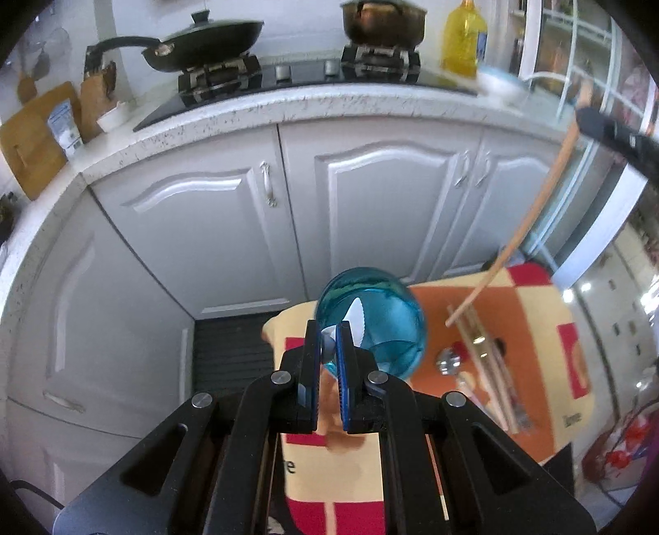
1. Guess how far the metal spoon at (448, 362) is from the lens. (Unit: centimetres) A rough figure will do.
~32 centimetres
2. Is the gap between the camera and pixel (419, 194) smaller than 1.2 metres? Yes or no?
Yes
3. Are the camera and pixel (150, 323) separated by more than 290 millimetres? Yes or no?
Yes
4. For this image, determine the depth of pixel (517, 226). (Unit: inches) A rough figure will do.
~29 inches
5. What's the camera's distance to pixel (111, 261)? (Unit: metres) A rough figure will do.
~0.45 metres
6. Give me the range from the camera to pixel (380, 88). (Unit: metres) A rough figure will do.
~0.36 metres
